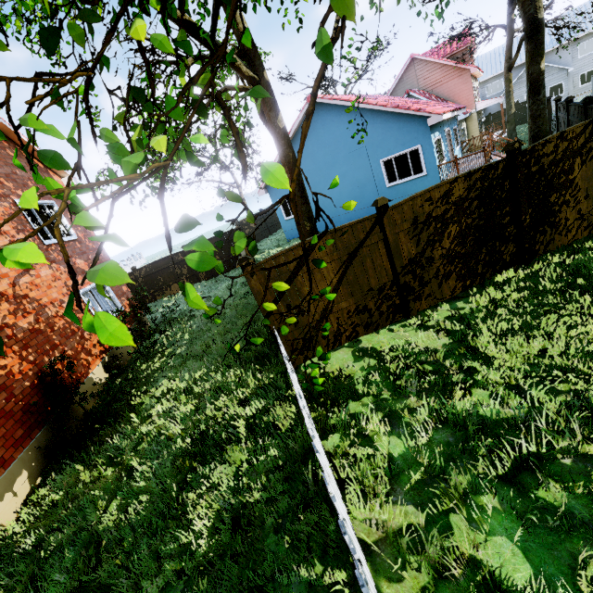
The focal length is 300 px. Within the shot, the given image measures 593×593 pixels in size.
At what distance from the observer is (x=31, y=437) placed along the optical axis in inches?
237

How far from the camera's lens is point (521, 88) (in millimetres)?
35719

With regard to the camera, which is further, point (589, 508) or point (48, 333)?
point (48, 333)

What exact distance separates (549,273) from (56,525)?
972 cm

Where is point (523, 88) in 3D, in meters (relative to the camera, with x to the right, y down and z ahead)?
(27.31, -24.97, 35.59)

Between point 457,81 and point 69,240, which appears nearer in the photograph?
point 69,240

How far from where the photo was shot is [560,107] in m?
12.6

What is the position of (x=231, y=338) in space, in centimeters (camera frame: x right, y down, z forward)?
(-194, 125, 879)

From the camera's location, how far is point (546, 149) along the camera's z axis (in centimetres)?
595

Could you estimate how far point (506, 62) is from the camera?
20438 mm

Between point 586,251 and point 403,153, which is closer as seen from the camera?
point 586,251

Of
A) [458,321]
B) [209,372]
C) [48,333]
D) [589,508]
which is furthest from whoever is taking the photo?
[48,333]

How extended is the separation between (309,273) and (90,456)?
659cm

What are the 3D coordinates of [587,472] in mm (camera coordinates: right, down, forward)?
(2776, 1672, 2824)

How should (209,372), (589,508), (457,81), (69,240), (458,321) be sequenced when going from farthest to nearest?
(457,81), (69,240), (209,372), (458,321), (589,508)

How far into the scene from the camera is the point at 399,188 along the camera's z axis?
15.3 metres

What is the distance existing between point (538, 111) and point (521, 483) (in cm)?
1111

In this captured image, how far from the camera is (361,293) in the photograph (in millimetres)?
6109

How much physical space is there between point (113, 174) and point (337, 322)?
5059 mm

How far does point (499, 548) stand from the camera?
257cm

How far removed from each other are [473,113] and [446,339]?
2971cm

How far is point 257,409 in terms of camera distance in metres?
5.36

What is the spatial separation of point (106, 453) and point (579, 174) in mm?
11252
